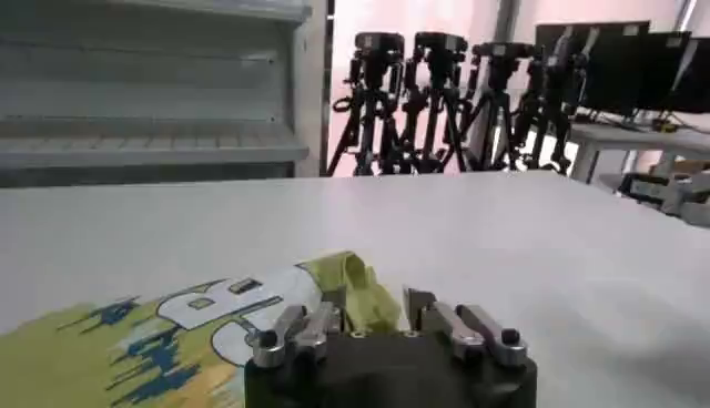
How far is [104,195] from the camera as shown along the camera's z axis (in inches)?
18.85

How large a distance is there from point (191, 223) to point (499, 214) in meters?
0.413

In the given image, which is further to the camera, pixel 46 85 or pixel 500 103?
pixel 500 103

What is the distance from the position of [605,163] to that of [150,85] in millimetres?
2768

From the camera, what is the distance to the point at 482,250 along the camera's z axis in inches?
16.55

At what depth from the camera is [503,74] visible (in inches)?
54.48

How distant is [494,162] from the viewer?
1.484 metres

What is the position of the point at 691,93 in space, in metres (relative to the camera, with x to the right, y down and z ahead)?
(1.494, -0.511, 1.621)

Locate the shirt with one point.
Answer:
[355, 291]

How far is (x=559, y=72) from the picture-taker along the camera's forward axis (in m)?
1.419

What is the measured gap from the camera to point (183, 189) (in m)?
0.523

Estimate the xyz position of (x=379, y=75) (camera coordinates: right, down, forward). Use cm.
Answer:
(7.8, -43.1, 118.8)

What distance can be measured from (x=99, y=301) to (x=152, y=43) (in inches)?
44.08

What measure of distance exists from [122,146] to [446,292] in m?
0.925

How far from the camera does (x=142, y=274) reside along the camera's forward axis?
322 millimetres

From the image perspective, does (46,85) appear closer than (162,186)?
No

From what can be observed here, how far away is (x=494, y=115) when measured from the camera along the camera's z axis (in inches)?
56.38

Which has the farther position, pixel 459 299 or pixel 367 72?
pixel 367 72
